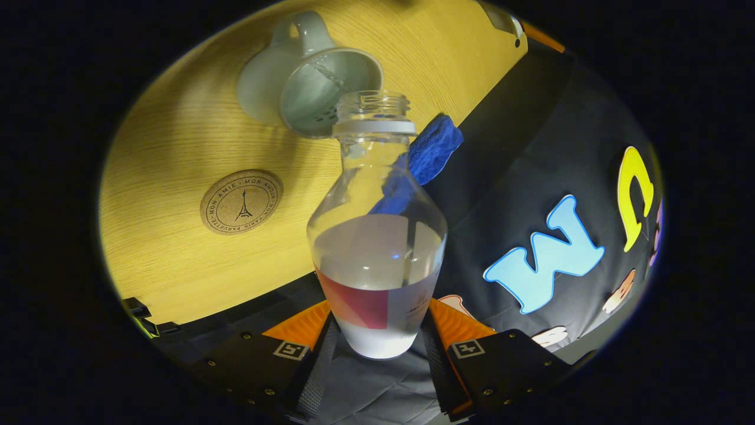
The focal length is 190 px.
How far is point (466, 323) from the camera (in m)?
0.089
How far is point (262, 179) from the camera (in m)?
0.184
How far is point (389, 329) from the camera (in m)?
0.088
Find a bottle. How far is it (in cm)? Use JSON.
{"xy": [376, 226], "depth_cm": 6.7}
